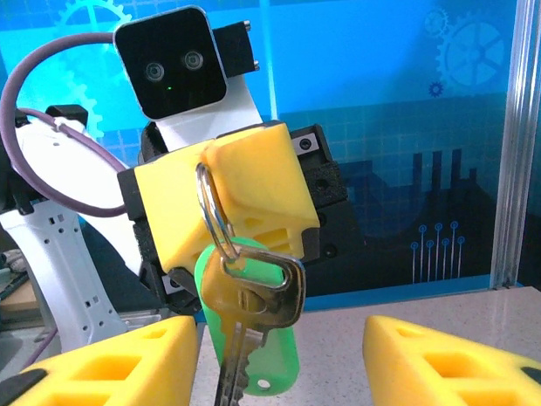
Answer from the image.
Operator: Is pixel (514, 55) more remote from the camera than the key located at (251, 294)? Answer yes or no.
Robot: Yes.
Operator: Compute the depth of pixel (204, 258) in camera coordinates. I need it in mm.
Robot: I'd say 83 mm.
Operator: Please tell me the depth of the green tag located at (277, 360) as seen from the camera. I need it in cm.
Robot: I'd estimate 9.1 cm.
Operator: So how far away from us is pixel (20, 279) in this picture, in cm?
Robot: It's about 86.5 cm away.
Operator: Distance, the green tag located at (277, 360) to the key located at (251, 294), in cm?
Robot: About 2.4 cm.
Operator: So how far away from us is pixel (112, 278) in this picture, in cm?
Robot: The camera is 75.5 cm from pixel (112, 278).
